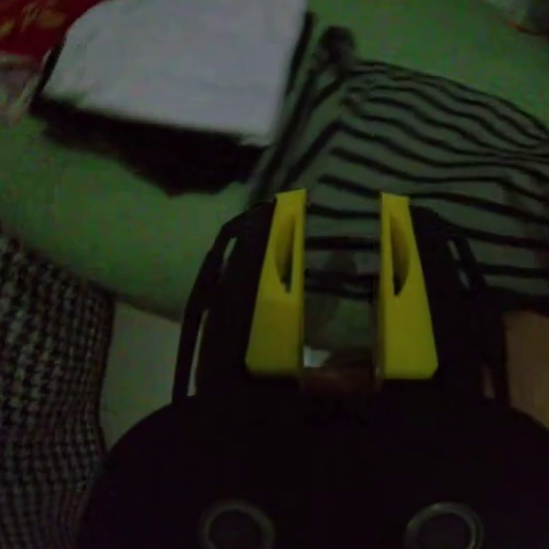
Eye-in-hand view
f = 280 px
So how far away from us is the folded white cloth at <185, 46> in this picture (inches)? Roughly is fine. about 12 in
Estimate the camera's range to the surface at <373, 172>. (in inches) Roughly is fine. about 14 in
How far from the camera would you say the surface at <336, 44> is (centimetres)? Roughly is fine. about 39 cm
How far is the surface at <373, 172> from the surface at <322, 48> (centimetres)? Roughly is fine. about 29 cm
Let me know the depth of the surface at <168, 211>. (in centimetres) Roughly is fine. about 33 cm
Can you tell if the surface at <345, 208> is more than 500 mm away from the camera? nope
